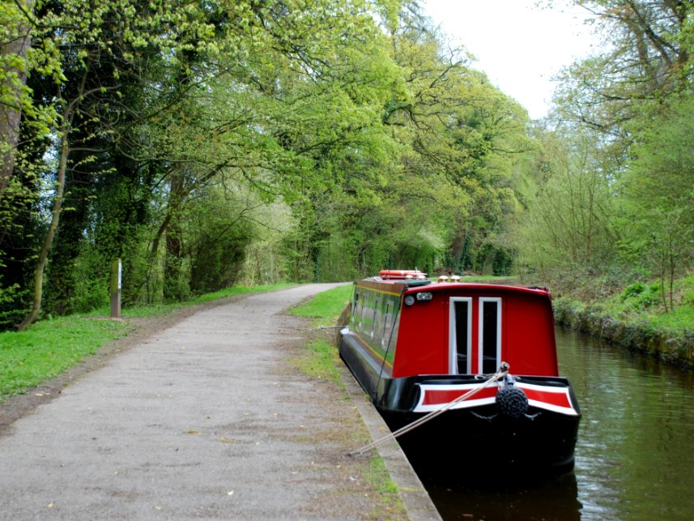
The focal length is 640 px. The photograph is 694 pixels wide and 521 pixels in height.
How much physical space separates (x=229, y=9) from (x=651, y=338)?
11514mm

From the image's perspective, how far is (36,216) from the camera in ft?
43.3

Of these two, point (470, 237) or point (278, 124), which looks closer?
point (278, 124)

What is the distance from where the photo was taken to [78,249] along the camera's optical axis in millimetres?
15190

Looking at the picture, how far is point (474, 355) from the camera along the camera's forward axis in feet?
22.7

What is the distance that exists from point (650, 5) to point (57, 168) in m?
16.8

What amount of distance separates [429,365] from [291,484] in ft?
10.1

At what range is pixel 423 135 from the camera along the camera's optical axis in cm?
2550

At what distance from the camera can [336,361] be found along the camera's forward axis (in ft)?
32.4

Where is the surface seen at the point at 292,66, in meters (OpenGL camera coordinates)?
(-1.35, 4.82, -15.87)

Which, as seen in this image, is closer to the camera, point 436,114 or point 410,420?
point 410,420

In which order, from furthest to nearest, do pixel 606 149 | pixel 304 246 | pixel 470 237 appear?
pixel 470 237 > pixel 304 246 > pixel 606 149

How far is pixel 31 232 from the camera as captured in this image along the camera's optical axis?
13509 mm

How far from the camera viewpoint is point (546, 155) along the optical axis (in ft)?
93.4

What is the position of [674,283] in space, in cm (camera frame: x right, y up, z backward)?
(860, -62, -1705)

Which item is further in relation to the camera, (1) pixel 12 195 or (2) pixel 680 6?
(2) pixel 680 6

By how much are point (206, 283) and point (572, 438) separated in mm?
17472

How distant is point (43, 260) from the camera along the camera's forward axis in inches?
450

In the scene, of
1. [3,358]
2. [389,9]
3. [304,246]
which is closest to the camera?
[3,358]

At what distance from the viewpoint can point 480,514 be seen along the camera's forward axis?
560cm

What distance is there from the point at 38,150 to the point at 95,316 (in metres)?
3.59

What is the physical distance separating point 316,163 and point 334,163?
0.57 meters

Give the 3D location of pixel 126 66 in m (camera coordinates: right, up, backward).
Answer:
(-4.75, 4.17, -13.70)
